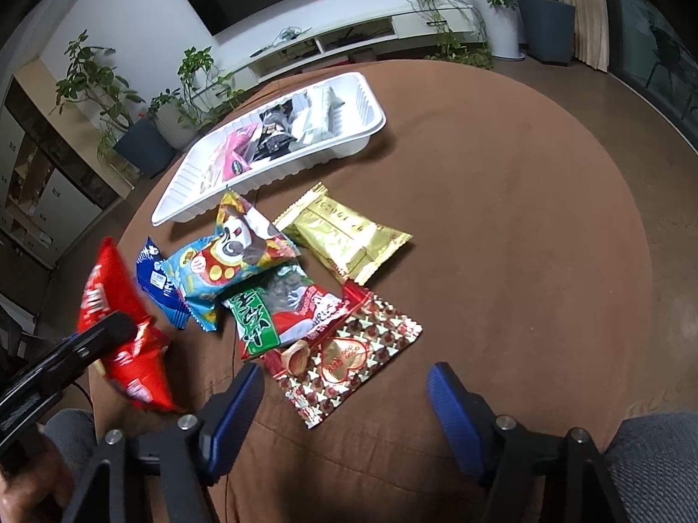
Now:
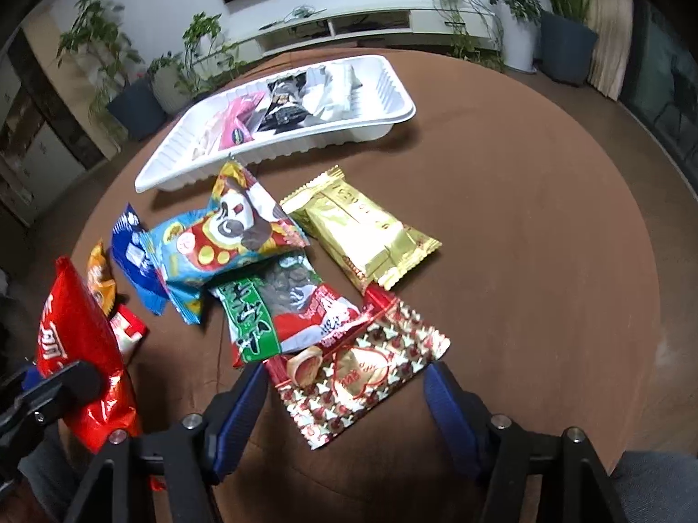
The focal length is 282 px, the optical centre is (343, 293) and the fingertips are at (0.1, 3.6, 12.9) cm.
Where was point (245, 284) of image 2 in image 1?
[249, 293]
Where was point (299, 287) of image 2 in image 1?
[294, 290]
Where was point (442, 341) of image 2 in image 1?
[414, 327]
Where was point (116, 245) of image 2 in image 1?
[140, 274]
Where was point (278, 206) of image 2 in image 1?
[271, 225]
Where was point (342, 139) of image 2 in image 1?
[326, 158]
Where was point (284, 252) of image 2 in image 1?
[279, 263]
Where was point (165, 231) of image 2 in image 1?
[181, 257]
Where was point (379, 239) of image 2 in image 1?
[356, 240]
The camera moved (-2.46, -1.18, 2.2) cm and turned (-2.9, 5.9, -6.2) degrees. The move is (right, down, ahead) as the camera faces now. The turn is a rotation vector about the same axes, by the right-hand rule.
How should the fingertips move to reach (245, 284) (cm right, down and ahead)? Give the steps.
In image 1: (249, 293)
Lens distortion: small
With the camera's turn undone = (249, 293) rotated by (2.9, -5.9, 6.2) degrees = (217, 266)
Parallax in x = 217 - 245 = -28 px
Pixels from centre = 217 - 343 = -126 px
Depth = (focal length * move right - pixels from centre * move ahead) / parallax = (282 * (-2.46) - (-126) * 2.2) / (-28) = (-693.72 - (-277.2)) / (-28) = -416.52 / (-28) = 14.9 cm
Right of the camera ≈ -5.4 cm
Down from the camera ≈ -0.5 cm
From the fingertips = (right, down, depth) - fingertips = (-5.4, -0.5, 14.9) - (0.1, 3.6, 12.9) = (-5.5, -4.1, 2.0) cm
Between the fingers? no
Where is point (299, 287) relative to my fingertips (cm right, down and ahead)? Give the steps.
In image 1: (294, 290)
Lens distortion: small
With the camera's turn undone = (294, 290) rotated by (2.9, -5.9, 6.2) degrees = (265, 268)
Parallax in x = 265 - 299 = -34 px
Pixels from centre = 265 - 343 = -78 px
Depth = (focal length * move right - pixels from centre * move ahead) / parallax = (282 * (-2.46) - (-78) * 2.2) / (-34) = (-693.72 - (-171.6)) / (-34) = -522.12 / (-34) = 15.4 cm
Right of the camera = (x - centre x) * depth / focal length = (299 - 343) * 15.4 / 282 = -2.4 cm
Down from the camera = (y - centre y) * depth / focal length = (287 - 293) * 15.4 / 282 = -0.3 cm
From the fingertips = (right, down, depth) - fingertips = (-2.4, -0.3, 15.4) - (0.1, 3.6, 12.9) = (-2.5, -3.9, 2.5) cm
Between the fingers? no
